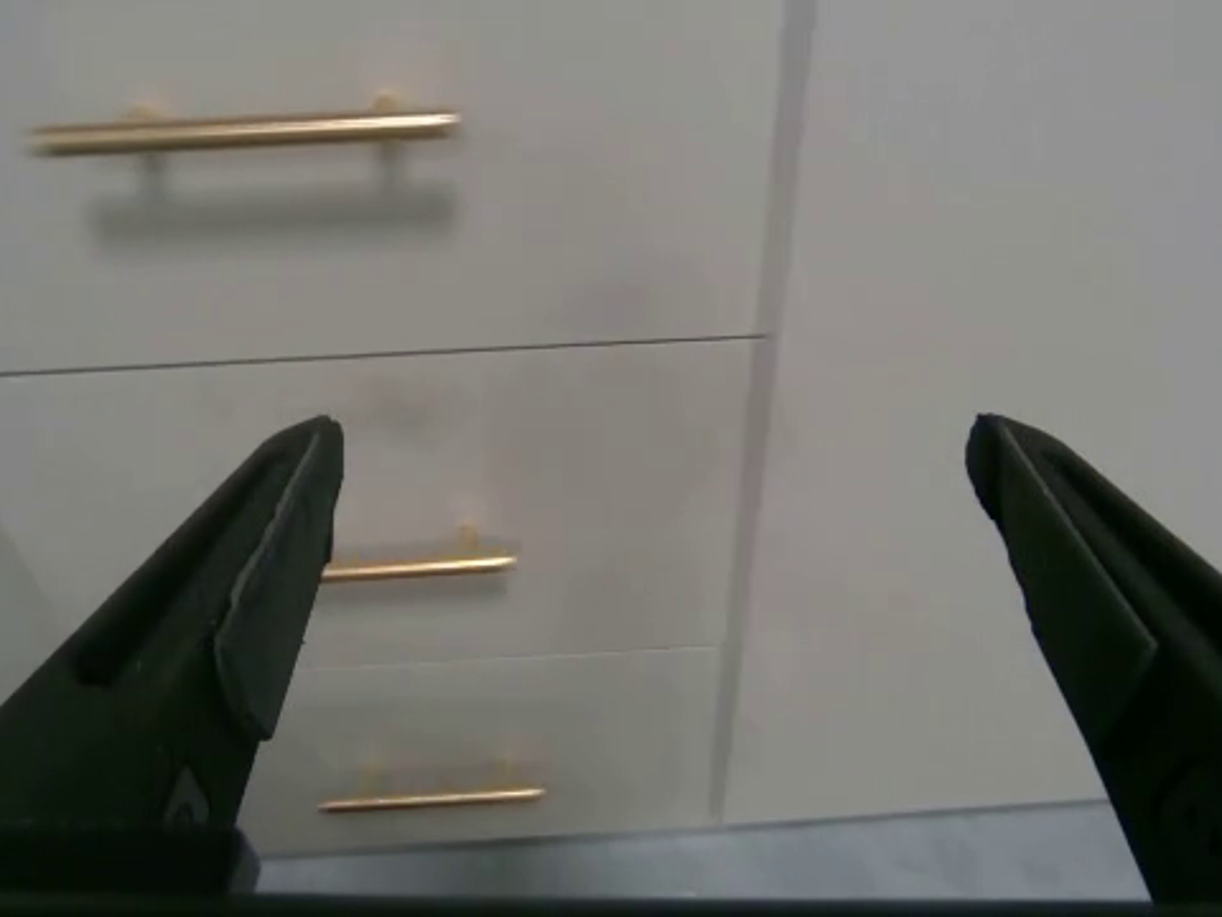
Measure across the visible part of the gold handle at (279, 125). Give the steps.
Actual size: about 14.6 cm
Edges: (31, 138), (458, 117)
Size in pixels = sqrt((458 - 31)^2 + (138 - 117)^2) = 428 px
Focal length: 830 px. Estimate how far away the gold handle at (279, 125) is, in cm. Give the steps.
Distance = focal length * actual size / size in pixels = 830 * 14.6 / 428 = 28.3 cm
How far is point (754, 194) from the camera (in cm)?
32.4
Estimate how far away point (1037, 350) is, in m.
0.377
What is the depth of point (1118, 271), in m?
0.352
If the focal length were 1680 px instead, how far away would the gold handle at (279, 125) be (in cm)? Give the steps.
Distance = focal length * actual size / size in pixels = 1680 * 14.6 / 428 = 57.3 cm
